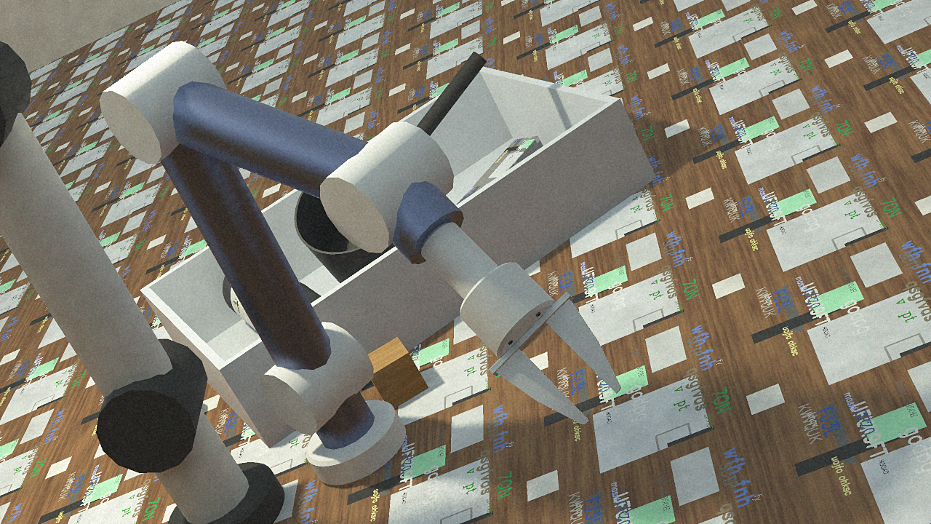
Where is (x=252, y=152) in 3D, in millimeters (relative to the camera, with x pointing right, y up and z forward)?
(-199, 102, 1393)

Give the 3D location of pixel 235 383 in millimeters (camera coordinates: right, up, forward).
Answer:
(-268, -141, 1744)

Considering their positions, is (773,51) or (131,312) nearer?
(131,312)

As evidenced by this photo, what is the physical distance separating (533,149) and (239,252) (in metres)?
0.697

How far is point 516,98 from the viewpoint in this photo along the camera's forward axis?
7.080 feet

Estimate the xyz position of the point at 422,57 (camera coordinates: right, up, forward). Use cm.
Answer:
(-8.2, 38.6, 283.6)

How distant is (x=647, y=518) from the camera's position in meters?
1.341

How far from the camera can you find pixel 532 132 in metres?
2.184

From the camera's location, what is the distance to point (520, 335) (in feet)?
4.259

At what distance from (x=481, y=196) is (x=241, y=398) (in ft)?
1.236

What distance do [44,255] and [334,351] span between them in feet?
1.041

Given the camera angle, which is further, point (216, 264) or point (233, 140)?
point (216, 264)

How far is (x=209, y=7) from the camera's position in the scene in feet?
13.568

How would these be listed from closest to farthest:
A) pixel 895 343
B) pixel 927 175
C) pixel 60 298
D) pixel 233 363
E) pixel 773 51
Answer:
pixel 895 343 → pixel 60 298 → pixel 927 175 → pixel 233 363 → pixel 773 51

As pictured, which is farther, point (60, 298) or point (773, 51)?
point (773, 51)

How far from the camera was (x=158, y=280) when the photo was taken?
2082 mm

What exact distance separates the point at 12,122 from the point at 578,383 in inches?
24.86

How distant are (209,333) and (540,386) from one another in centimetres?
94.1

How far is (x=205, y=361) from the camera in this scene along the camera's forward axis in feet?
6.009

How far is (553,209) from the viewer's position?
187.5cm

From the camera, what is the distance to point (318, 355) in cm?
158.3

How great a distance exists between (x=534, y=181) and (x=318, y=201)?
321 millimetres

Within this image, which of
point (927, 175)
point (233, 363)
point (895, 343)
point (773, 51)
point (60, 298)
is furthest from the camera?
point (773, 51)
